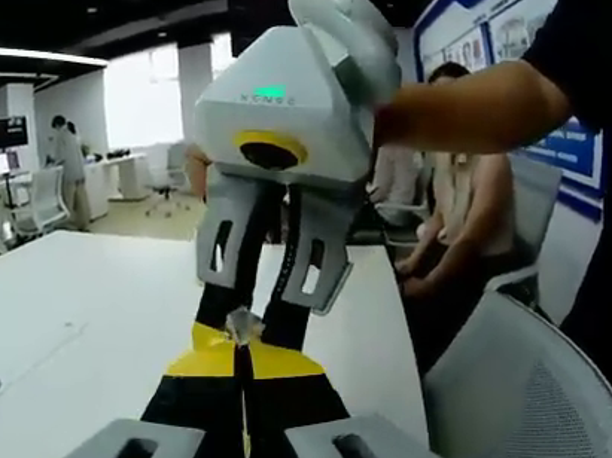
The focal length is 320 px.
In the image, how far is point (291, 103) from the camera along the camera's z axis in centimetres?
9.4

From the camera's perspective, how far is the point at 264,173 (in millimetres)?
146

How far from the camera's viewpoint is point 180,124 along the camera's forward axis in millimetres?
4699

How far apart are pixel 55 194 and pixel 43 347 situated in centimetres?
275.0

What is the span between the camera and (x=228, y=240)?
0.154 metres

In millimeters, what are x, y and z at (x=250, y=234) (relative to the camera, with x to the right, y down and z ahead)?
(-28, 3, 157)

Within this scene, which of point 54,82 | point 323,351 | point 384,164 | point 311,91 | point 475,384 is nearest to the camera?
point 311,91

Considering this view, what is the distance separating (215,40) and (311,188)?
5384 millimetres

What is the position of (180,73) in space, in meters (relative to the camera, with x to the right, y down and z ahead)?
(-2.009, -2.581, 4.464)

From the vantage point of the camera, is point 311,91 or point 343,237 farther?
point 343,237

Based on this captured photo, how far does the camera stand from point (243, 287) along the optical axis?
158mm

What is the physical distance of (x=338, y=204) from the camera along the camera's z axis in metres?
0.153

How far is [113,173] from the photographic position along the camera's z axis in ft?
13.925

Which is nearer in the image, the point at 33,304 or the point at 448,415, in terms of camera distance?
the point at 448,415

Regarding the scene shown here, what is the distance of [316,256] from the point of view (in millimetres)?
156

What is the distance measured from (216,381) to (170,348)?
1.397 ft

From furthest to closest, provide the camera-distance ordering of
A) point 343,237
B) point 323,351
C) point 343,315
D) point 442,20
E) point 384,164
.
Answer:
point 442,20 → point 384,164 → point 343,315 → point 323,351 → point 343,237

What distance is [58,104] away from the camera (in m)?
4.419

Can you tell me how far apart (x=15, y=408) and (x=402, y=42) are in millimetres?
5082

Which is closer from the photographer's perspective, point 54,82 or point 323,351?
point 323,351

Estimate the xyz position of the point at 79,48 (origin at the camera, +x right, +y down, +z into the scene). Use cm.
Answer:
(-350.4, -286.6, 342.7)

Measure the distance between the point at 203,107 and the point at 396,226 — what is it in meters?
1.715

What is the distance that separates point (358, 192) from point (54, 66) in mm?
6488
